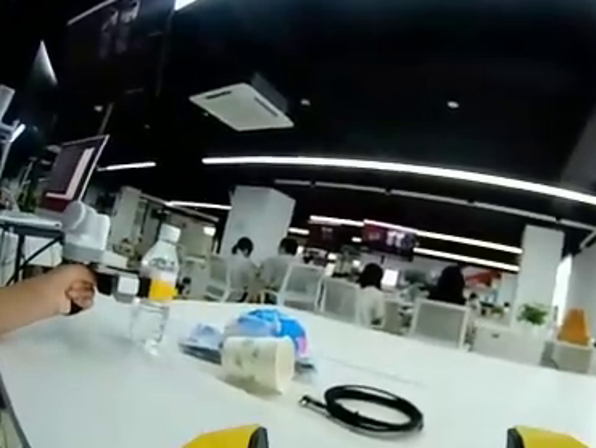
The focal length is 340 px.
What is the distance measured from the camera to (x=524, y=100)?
280.9 cm

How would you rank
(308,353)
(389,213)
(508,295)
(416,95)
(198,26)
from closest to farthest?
(308,353), (198,26), (416,95), (508,295), (389,213)

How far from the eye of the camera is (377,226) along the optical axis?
5468 millimetres

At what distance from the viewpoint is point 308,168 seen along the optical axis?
18.638ft

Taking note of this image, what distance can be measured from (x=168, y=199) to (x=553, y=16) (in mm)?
6132

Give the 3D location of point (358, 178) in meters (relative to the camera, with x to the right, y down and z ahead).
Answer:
(0.984, -0.774, 5.626)

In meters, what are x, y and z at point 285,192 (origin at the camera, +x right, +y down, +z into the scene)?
(-0.225, -0.565, 6.155)

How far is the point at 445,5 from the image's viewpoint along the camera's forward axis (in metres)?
2.168

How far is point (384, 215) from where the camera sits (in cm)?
555.6

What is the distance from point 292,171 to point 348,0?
141.57 inches

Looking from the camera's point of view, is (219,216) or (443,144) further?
(219,216)

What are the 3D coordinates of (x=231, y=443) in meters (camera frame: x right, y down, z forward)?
(-0.024, 0.065, 0.088)

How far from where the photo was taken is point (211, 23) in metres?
3.043

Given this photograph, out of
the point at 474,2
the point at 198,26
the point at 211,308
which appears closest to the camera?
the point at 211,308

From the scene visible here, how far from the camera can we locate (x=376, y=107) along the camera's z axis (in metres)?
3.896

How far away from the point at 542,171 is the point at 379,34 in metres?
2.943

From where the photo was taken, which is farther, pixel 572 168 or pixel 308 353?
pixel 572 168

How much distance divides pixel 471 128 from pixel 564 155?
1.285 meters

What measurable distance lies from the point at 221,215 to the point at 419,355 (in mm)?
5492

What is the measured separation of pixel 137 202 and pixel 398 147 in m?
4.691

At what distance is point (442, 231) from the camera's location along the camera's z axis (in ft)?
17.063

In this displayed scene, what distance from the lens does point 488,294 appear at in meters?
4.705

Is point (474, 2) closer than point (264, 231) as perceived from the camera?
Yes
